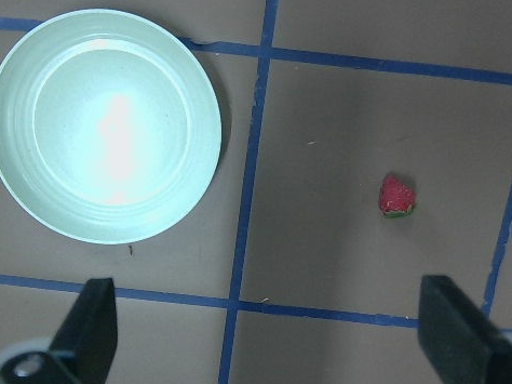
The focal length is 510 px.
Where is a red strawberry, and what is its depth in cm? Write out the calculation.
Position in the image: (398, 198)
Opposite edges: (397, 179), (397, 216)
Span in the image = 216 - 179 = 37 px
True span ≈ 3.3 cm
Depth = focal length * true span / span in the image = 510 * 3.3 / 37 = 45.5 cm
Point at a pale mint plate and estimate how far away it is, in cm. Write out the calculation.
Position in the image: (105, 122)
Opposite edges: (103, 10), (103, 242)
Span in the image = 242 - 10 = 232 px
True span ≈ 19.8 cm
Depth = focal length * true span / span in the image = 510 * 19.8 / 232 = 43.5 cm
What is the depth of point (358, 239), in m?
0.467
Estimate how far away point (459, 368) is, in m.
0.119
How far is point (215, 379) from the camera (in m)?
0.502
